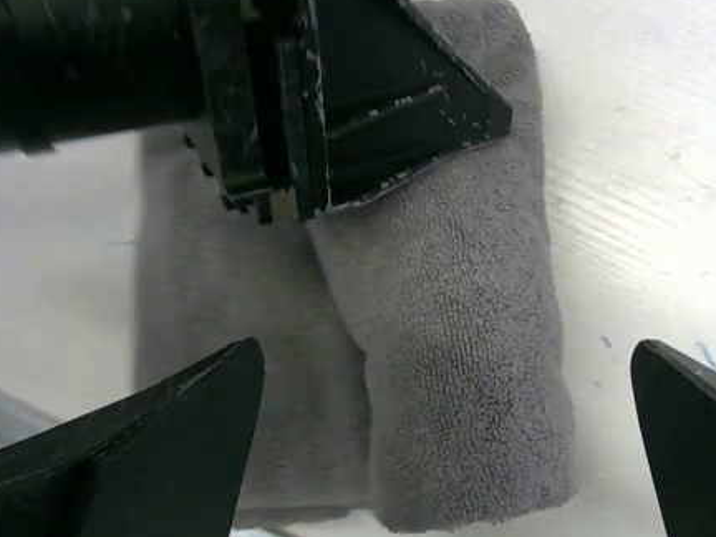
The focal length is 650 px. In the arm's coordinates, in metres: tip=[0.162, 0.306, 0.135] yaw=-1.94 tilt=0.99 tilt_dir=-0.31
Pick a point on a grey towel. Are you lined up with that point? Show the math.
Grey towel: at (426, 416)
Where the gripper would land if it went straight down: (463, 356)
Gap right in the picture ~ -0.011 m
Gap up in the picture ~ -0.018 m
Picture right, in the arm's axes = (cos(yaw), sin(yaw)) = (cos(-1.94), sin(-1.94)) = (-0.361, -0.933)
Picture up, in the arm's axes = (-sin(yaw), cos(yaw)) = (0.933, -0.361)
Move = gap right * picture right + gap up * picture up = -0.011 * (-0.361, -0.933) + (-0.018) * (0.933, -0.361) = (-0.013, 0.017) m
Target = tip + move = (0.162, 0.306) + (-0.013, 0.017) = (0.149, 0.323) m
Length of the move = sqrt((-0.013)**2 + 0.017**2) = 0.021 m
Lined up (within 0.02 m)? 0.021 >= 0.02, so no
